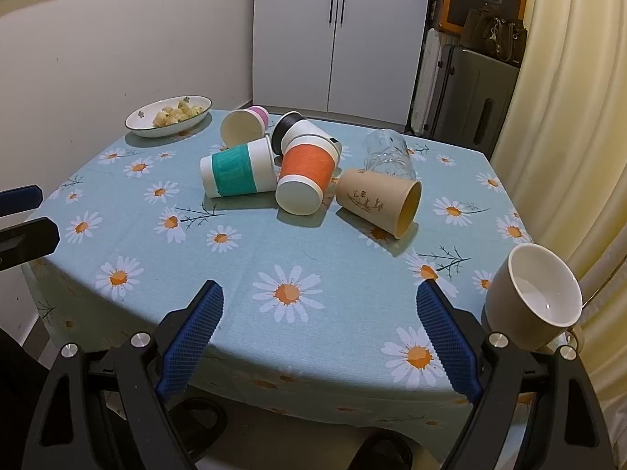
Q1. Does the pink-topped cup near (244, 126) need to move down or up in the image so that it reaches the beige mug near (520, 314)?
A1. down

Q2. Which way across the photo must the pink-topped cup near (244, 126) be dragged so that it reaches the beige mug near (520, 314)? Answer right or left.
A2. right

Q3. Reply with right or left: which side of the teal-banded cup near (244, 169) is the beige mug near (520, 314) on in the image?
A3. right

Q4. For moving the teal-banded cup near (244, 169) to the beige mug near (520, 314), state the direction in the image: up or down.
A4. down

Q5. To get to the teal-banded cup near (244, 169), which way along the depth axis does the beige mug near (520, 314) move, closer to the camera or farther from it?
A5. farther

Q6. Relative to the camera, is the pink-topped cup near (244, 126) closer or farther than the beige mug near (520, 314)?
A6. farther

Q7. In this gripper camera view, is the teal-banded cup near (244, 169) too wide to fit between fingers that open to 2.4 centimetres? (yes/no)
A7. Yes.

